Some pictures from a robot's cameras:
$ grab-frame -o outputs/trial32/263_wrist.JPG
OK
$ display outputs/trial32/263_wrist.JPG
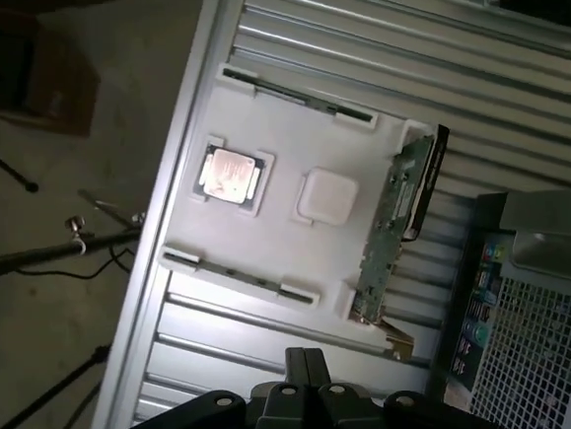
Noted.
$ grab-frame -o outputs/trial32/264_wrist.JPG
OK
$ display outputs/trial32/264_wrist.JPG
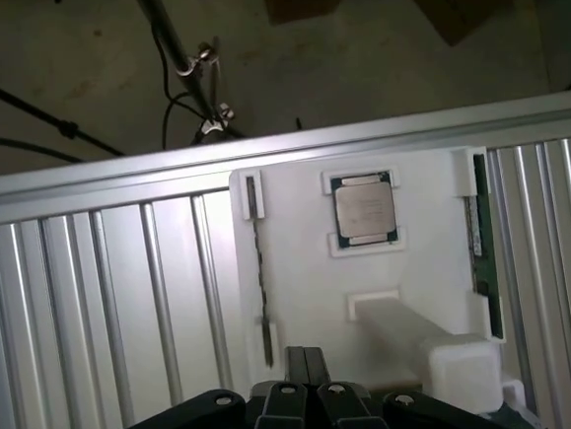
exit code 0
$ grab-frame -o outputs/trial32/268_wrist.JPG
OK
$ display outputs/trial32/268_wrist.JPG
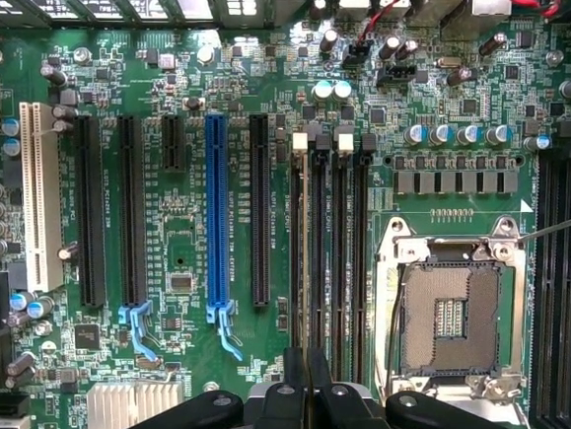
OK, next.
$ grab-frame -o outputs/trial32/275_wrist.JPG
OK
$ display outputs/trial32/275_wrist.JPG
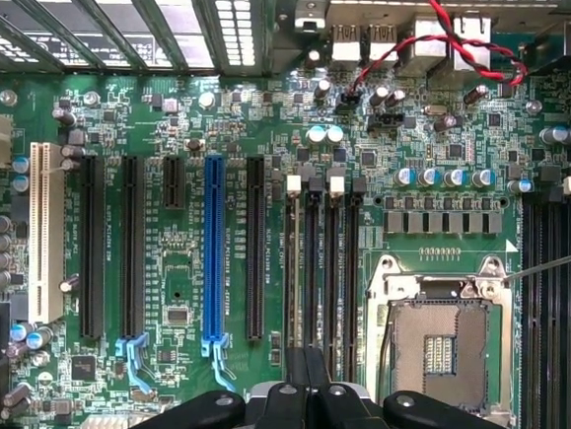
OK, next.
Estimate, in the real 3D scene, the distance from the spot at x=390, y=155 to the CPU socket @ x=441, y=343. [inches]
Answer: Roughly 4 inches.
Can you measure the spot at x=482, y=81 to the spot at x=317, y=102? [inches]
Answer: Roughly 3 inches.
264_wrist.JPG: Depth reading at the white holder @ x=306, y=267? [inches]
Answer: Roughly 12 inches.
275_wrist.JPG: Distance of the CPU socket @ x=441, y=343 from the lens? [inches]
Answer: Roughly 8 inches.
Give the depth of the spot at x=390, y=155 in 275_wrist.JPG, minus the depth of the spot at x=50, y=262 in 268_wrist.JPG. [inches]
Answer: 1 inch.
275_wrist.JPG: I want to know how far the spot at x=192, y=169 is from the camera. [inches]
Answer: Roughly 8 inches.
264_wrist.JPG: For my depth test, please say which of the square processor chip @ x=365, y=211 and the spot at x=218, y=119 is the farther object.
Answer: The spot at x=218, y=119.
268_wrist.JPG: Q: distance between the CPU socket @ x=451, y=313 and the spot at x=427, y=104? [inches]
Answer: Roughly 4 inches.
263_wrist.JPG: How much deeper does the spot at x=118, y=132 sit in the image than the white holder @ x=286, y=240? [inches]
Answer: Roughly 33 inches.
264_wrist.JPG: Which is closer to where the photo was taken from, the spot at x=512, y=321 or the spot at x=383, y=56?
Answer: The spot at x=512, y=321.
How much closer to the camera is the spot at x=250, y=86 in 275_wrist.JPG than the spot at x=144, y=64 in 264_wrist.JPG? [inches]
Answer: 37 inches.
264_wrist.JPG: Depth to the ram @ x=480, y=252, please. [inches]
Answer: Roughly 11 inches.
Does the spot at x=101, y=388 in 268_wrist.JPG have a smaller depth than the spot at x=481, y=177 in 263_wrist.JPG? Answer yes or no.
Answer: Yes.
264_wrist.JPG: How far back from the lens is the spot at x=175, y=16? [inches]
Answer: Roughly 45 inches.
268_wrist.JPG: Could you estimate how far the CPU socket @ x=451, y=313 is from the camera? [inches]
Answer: Roughly 8 inches.
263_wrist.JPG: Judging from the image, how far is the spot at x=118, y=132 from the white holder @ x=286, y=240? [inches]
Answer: Roughly 41 inches.
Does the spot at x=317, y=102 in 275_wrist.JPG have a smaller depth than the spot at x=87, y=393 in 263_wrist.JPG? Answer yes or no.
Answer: Yes.
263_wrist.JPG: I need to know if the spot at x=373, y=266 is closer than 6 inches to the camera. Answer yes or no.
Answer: No.
